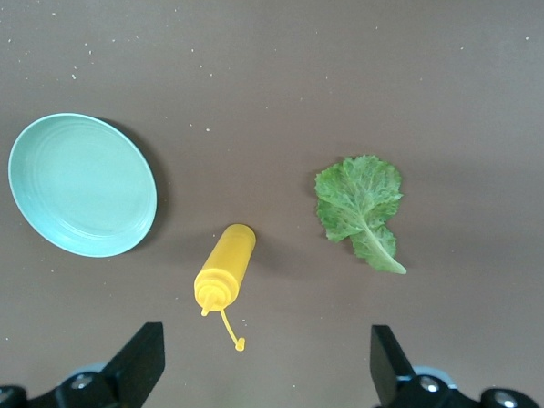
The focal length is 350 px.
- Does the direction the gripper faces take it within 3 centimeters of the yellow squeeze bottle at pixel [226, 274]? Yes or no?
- no
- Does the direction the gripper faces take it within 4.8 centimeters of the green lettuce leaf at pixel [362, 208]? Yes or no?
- no
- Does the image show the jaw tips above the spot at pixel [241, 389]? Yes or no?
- yes
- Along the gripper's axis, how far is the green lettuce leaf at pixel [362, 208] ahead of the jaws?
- about 29.6 centimeters
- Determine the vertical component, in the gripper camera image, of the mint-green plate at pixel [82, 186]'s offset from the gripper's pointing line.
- up: 4.8 centimeters
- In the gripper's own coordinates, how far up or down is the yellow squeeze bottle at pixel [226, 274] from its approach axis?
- down: 3.7 centimeters
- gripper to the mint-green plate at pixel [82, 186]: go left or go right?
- left
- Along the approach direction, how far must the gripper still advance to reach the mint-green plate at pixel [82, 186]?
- about 33.2 centimeters
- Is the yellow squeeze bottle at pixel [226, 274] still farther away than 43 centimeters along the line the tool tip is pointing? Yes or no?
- no
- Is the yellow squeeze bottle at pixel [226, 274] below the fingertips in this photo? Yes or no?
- no
